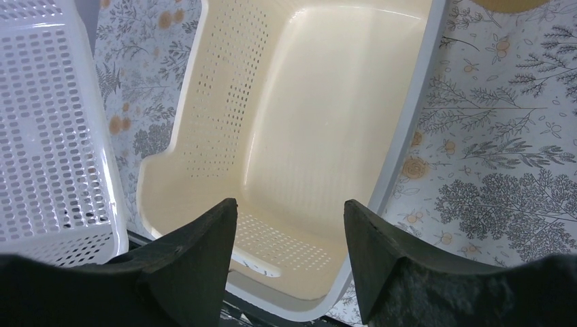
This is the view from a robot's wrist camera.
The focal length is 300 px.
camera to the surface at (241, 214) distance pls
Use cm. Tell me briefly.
From the lens, the surface at (241, 214) is about 47.9 centimetres away.

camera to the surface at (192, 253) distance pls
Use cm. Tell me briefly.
From the lens, the surface at (192, 253) is about 8.4 centimetres away.

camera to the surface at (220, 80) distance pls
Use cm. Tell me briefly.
From the lens, the surface at (220, 80) is about 40.5 centimetres away.

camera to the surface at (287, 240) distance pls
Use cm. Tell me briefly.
From the lens, the surface at (287, 240) is about 43.3 centimetres away.

